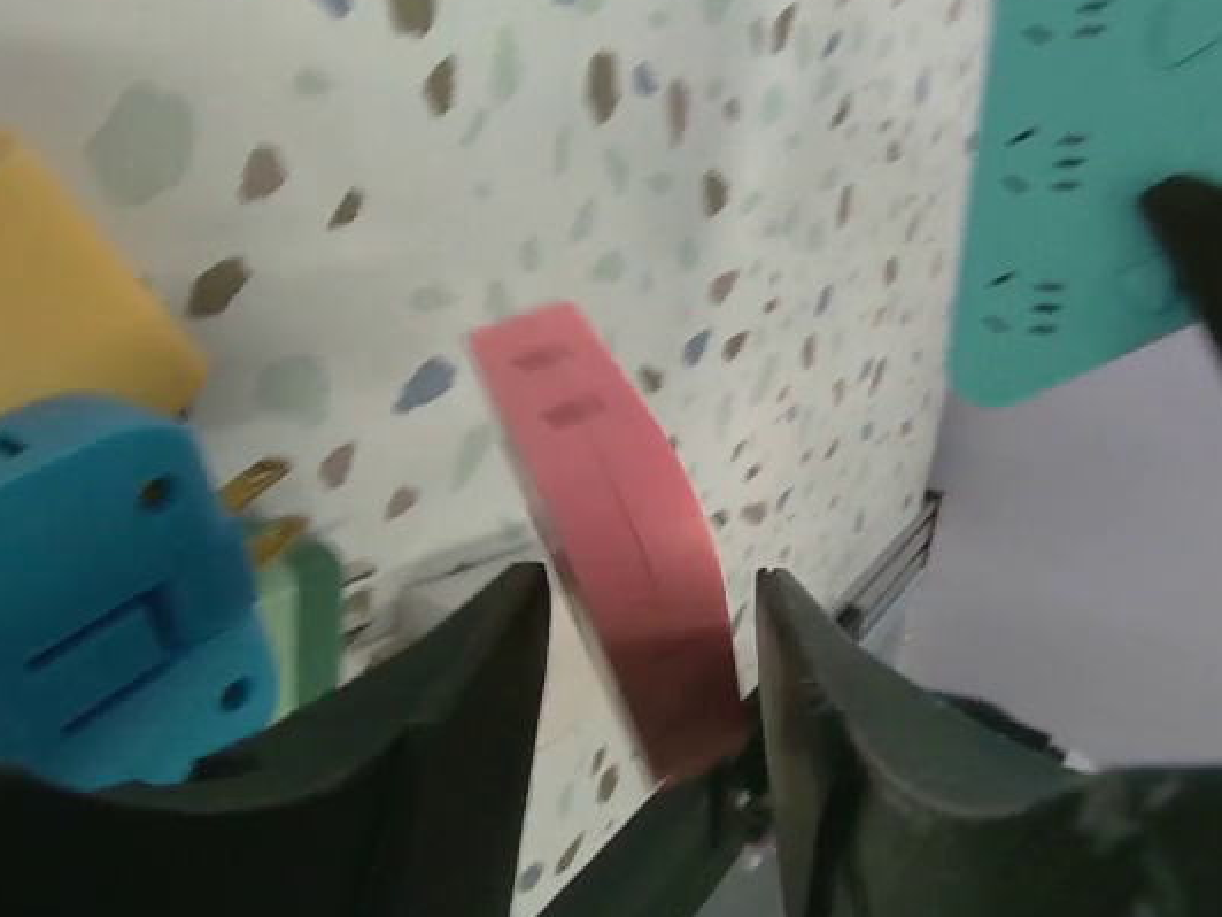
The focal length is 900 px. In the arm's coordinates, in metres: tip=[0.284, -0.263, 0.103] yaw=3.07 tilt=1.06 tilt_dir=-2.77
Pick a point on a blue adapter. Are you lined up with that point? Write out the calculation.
Blue adapter: at (86, 587)
Going straight down, the gripper lands at: (289, 445)
Error right in the picture ≈ -0.060 m
Error up in the picture ≈ 0.018 m (measured in the arm's xy plane; from this camera angle, the point appears below the landing spot)
Picture right, in the arm's axes = (cos(yaw), sin(yaw)) = (cos(3.07), sin(3.07)) = (-0.997, 0.072)
Picture up, in the arm's axes = (-sin(yaw), cos(yaw)) = (-0.072, -0.997)
Move = error right × picture right + error up × picture up = -0.060 × (-0.997, 0.072) + 0.018 × (-0.072, -0.997) = (0.059, -0.022) m
Target = tip + move = (0.284, -0.263) + (0.059, -0.022) = (0.343, -0.285) m
Length of the move = √(0.059² + (-0.022)²) = 0.063 m
Lined up (within 0.02 m)? 0.063 ≥ 0.02, so no
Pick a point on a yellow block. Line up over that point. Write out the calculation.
Yellow block: at (40, 313)
Going straight down, the gripper lands at: (289, 445)
Error right in the picture ≈ -0.050 m
Error up in the picture ≈ 0.050 m
Picture right, in the arm's axes = (cos(yaw), sin(yaw)) = (cos(3.07), sin(3.07)) = (-0.997, 0.072)
Picture up, in the arm's axes = (-sin(yaw), cos(yaw)) = (-0.072, -0.997)
Move = error right × picture right + error up × picture up = -0.050 × (-0.997, 0.072) + 0.050 × (-0.072, -0.997) = (0.046, -0.053) m
Target = tip + move = (0.284, -0.263) + (0.046, -0.053) = (0.330, -0.316) m
Length of the move = √(0.046² + (-0.053)²) = 0.070 m
Already lined up (within 0.02 m)? 0.070 ≥ 0.02, so no
